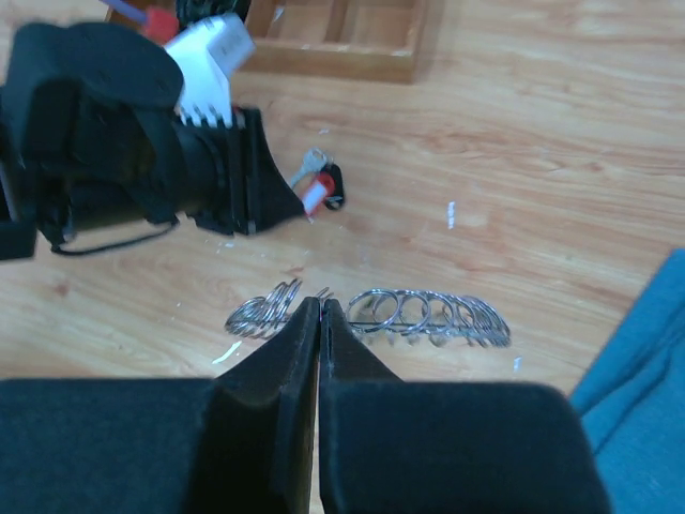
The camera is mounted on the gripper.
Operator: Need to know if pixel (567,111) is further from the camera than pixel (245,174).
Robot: yep
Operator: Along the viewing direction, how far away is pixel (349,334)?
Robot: Looks like 10.7 cm.
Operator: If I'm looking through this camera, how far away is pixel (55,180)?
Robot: Approximately 22.0 cm.
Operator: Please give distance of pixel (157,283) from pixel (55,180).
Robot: 22.4 cm or so.
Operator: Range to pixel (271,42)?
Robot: It's 41.2 cm away.
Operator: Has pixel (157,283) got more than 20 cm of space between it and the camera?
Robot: yep
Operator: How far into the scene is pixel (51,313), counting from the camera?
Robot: It's 44.6 cm away.
